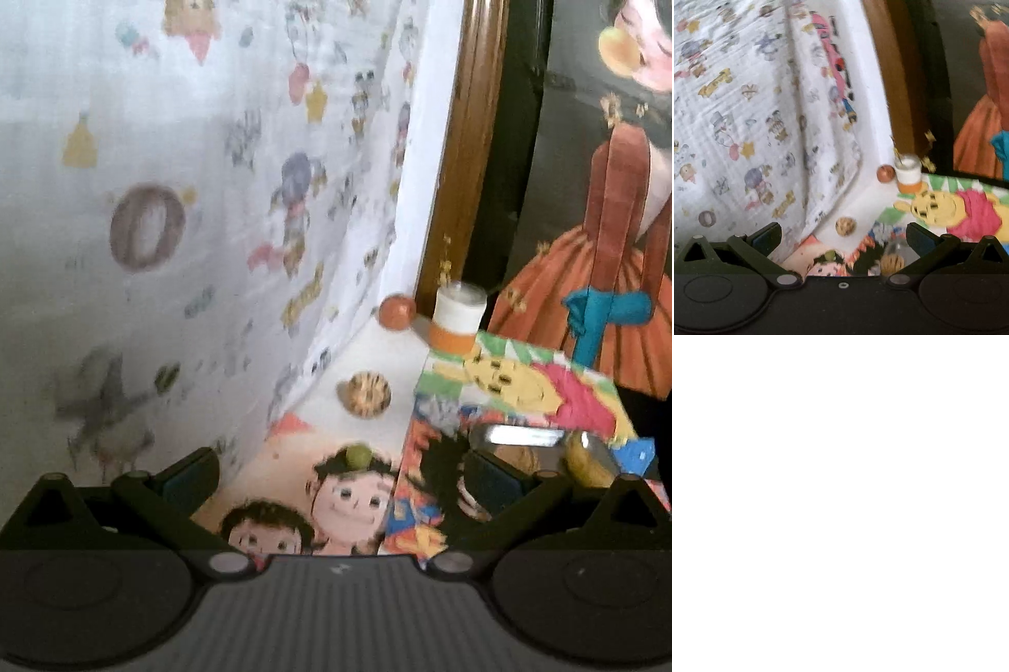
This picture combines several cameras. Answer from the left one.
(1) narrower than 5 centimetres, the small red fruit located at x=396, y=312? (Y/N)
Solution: N
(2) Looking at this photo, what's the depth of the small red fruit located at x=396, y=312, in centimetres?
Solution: Estimated at 64.9 centimetres.
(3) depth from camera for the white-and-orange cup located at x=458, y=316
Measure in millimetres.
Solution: The depth is 584 millimetres.
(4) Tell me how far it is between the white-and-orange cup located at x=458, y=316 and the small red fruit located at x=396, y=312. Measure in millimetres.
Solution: Just about 112 millimetres.
